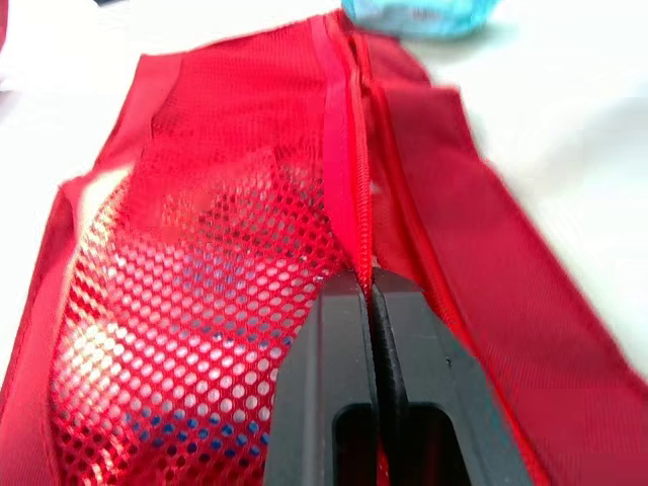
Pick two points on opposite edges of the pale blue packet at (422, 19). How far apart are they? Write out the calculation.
Actual size ≈ 7.8 cm
Opposite edges: (350, 19), (487, 19)
Apparent size = 487 - 350 = 137 px
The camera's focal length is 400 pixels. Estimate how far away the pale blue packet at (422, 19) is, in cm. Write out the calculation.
Depth = focal length · actual size / apparent size = 400 · 7.8 / 137 = 22.8 cm
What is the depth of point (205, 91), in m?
0.20
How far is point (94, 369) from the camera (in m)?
0.10
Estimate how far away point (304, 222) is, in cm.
11.7
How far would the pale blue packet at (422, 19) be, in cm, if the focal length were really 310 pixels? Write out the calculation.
Depth = focal length · actual size / apparent size = 310 · 7.8 / 137 = 17.6 cm
